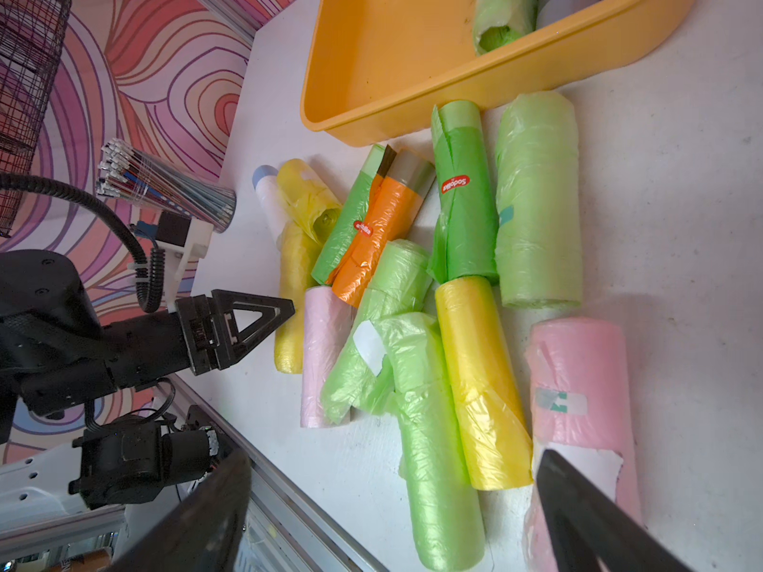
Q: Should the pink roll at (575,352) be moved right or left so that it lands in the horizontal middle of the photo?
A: left
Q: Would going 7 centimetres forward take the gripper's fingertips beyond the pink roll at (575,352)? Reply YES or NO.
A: NO
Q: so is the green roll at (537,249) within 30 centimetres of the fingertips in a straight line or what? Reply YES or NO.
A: YES
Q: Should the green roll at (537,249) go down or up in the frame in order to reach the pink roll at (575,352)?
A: down
